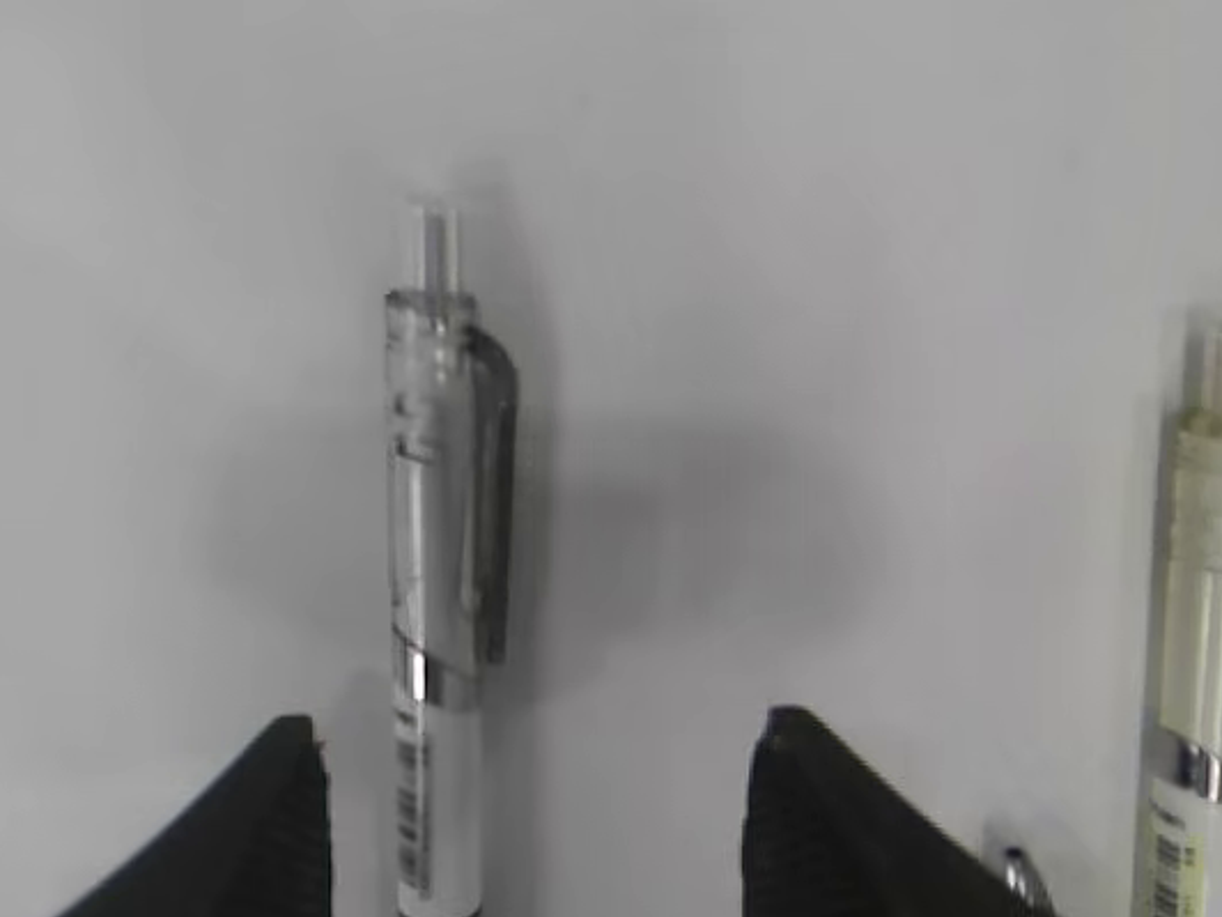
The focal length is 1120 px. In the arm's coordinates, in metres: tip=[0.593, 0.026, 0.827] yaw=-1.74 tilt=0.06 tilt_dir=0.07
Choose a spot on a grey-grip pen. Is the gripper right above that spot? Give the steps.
Grey-grip pen: pixel (437, 667)
Going straight down, the gripper lands at: (529, 609)
Gap right in the image ≈ -0.013 m
Gap up in the image ≈ -0.003 m
Image right, in the arm's axes = (cos(yaw), sin(yaw)) = (cos(-1.74), sin(-1.74)) = (-0.168, -0.986)
Image up, in the arm's axes = (-sin(yaw), cos(yaw)) = (0.986, -0.168)
Move = gap right * image right + gap up * image up = -0.013 * (-0.168, -0.986) + (-0.003) * (0.986, -0.168) = (-0.001, 0.013) m
Target = tip + move = (0.593, 0.026) + (-0.001, 0.013) = (0.592, 0.039) m
Length of the move = sqrt((-0.001)^2 + 0.013^2) = 0.013 m
Lined up (within 0.02 m)? 0.013 < 0.02, so yes
